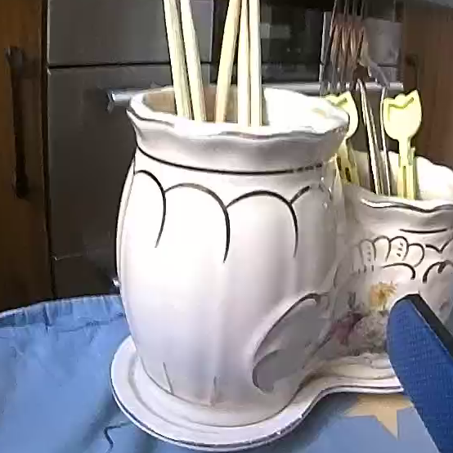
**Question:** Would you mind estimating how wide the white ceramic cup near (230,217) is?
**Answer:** 0.084 meters

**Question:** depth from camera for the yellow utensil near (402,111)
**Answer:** 0.258 meters

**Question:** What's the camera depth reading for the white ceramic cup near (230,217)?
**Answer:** 0.164 meters

